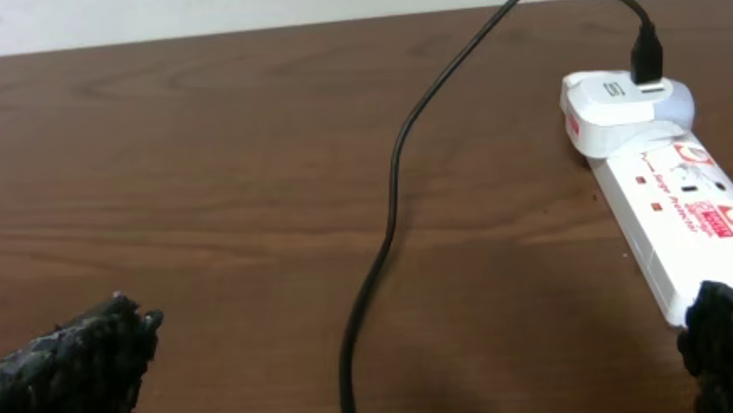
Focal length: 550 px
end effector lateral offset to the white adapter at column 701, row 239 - right by 147mm
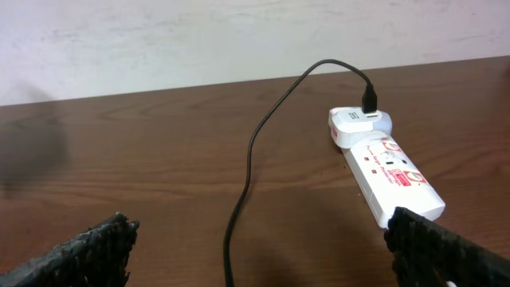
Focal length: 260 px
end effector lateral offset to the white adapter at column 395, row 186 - right by 147mm
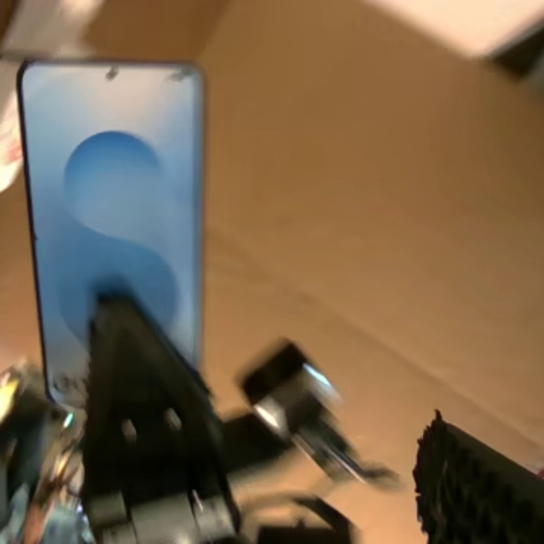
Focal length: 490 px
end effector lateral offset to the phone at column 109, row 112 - left by 40mm
